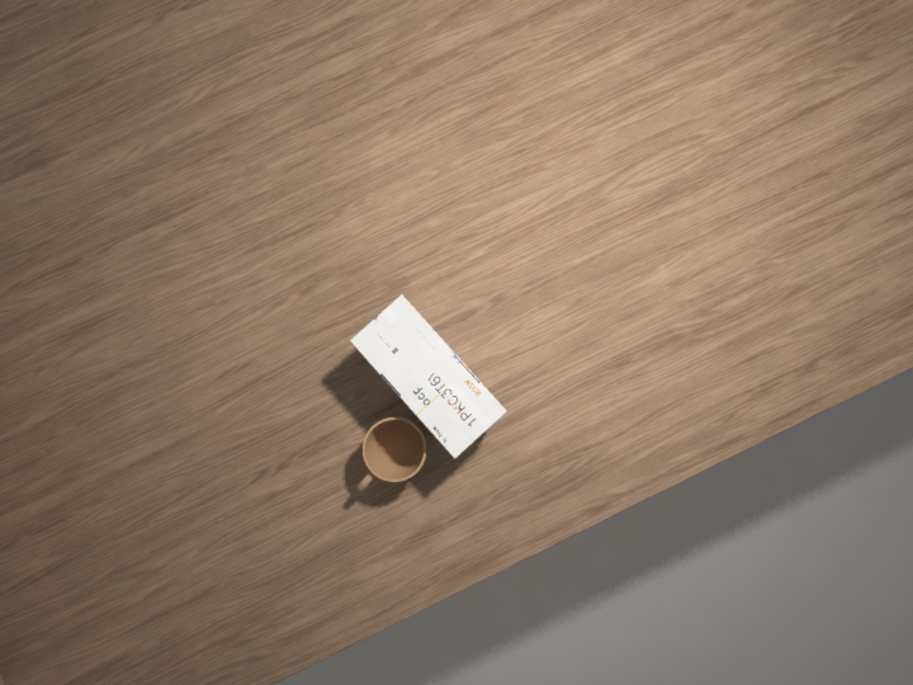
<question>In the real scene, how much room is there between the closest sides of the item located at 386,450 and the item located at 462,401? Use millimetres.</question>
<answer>13 mm</answer>
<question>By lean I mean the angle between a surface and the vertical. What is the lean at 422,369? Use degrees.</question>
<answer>90°</answer>
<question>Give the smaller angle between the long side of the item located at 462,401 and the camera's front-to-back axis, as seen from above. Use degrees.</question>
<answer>42°</answer>
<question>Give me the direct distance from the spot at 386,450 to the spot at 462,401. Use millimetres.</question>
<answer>172 mm</answer>
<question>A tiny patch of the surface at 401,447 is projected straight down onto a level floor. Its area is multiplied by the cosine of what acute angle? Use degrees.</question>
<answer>0°</answer>
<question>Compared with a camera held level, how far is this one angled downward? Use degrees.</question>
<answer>87°</answer>
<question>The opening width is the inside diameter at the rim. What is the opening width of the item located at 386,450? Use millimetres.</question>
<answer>77 mm</answer>
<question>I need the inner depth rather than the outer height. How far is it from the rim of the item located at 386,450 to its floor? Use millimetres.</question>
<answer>70 mm</answer>
